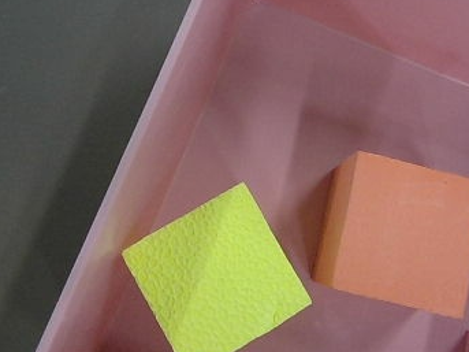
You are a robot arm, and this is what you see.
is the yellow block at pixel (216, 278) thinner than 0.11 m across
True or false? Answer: true
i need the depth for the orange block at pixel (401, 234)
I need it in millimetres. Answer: The orange block at pixel (401, 234) sits about 285 mm away.
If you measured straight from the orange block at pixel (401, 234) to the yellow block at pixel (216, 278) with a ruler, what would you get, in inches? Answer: About 3.3 in apart.
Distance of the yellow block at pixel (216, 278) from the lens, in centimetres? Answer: I'd estimate 27.4 cm.
